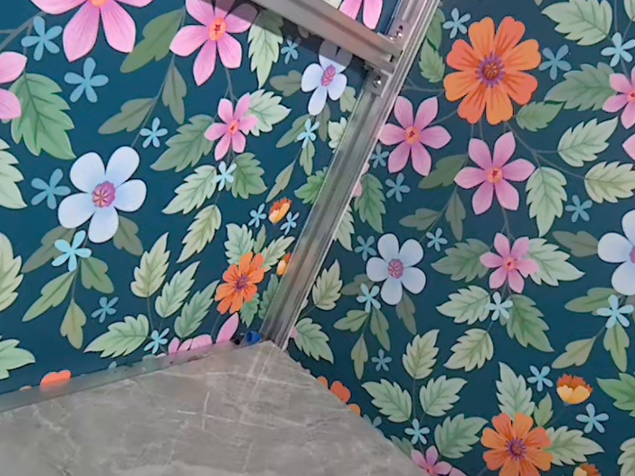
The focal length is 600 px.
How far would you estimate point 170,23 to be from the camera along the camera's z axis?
1.766 feet

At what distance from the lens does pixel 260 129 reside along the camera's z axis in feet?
2.269

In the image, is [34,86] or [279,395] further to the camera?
[279,395]

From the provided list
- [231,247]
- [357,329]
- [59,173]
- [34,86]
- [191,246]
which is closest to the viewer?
[34,86]

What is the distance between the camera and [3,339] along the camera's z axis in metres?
0.550

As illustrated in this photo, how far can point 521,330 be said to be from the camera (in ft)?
2.384

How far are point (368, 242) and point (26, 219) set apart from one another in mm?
449

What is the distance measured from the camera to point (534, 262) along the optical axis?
28.33 inches

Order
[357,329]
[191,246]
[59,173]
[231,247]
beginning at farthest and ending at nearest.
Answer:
[357,329]
[231,247]
[191,246]
[59,173]

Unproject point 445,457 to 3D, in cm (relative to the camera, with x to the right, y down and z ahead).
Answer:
(17.2, 27.8, 77.9)

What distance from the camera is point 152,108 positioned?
22.16 inches

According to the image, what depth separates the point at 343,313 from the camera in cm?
86.2

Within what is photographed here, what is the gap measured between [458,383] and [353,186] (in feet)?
0.945

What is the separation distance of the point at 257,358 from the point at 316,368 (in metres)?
0.128

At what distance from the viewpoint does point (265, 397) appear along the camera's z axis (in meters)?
0.713

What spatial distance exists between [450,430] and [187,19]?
557 millimetres

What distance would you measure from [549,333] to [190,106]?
476mm

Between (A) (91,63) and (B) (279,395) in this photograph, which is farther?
(B) (279,395)

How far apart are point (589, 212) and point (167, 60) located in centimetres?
48.2

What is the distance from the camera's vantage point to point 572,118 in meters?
0.694

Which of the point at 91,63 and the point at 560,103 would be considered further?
the point at 560,103

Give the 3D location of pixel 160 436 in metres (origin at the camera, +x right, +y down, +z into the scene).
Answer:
(-0.151, 0.181, 0.582)

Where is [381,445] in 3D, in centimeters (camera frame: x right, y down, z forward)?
(8.0, 24.5, 73.2)
